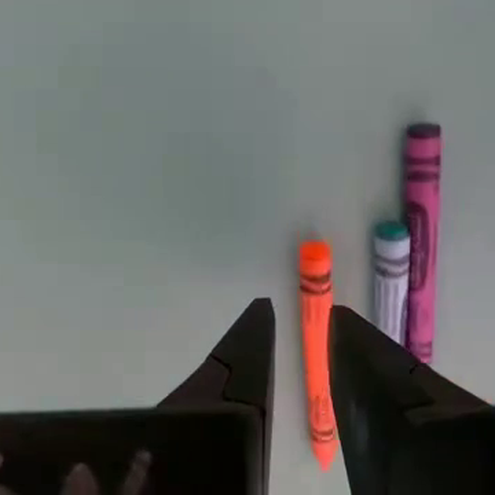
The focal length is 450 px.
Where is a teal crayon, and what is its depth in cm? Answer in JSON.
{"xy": [391, 281], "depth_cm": 14.4}
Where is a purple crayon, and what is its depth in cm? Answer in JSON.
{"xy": [420, 235], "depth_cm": 14.0}
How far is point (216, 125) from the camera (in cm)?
11.2
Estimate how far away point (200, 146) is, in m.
0.113
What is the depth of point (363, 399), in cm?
7.5
